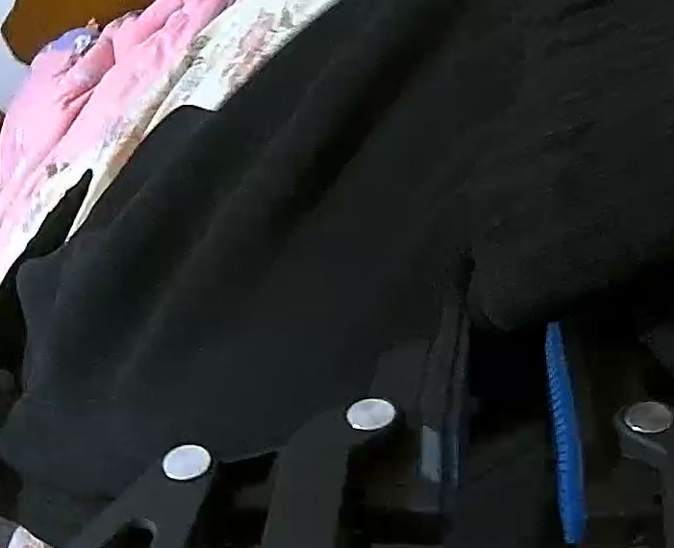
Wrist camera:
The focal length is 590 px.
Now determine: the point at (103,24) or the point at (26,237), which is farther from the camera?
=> point at (103,24)
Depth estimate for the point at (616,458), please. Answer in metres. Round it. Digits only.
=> 0.07
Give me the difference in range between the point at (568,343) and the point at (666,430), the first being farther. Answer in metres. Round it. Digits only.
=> 0.03
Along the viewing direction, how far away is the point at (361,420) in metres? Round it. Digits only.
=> 0.09
